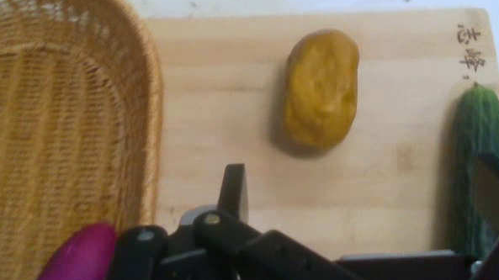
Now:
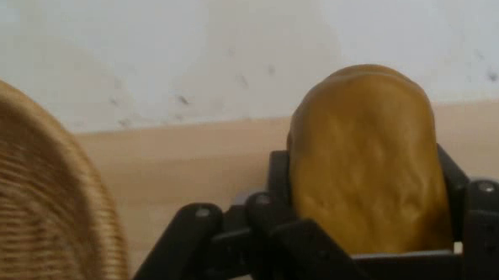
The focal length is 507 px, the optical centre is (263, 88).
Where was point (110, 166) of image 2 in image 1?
hidden
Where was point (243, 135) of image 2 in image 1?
[234, 28]
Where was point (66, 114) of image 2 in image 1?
hidden
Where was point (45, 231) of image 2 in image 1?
[99, 77]
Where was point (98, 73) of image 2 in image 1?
out of view
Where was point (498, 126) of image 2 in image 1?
[406, 31]
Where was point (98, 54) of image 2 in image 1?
out of view
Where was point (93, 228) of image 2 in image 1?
[145, 53]
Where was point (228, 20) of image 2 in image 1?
out of view
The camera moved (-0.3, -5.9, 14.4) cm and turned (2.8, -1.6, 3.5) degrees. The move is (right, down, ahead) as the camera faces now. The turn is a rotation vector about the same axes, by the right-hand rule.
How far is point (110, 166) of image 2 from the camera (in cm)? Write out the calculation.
In image 1: hidden, so can't triangulate
Estimated depth ≈ 31.1 cm
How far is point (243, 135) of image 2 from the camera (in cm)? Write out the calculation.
In image 1: (234, 28)
Lens distortion: small
Corrected for the turn = (234, 28) rotated by (-2.8, 1.6, -3.5) degrees = (245, 54)
Parallax in y = 54 - 135 = -81 px
Pixels from centre = 54 - 88 = -34 px
Depth = (focal length × move down - pixels from centre × move ahead) / parallax = (507 × (-5.9) - (-34) × 14.4) / (-81) = (-2991.3 - (-489.6)) / (-81) = -2501.7 / (-81) = 30.9 cm
